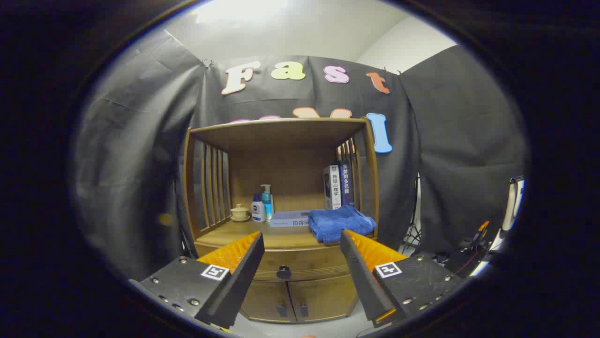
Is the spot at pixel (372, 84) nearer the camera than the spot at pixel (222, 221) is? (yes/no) no
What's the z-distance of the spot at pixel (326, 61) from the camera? Looks like 35.0 inches.
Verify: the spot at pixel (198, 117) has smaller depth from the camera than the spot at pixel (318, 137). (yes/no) no
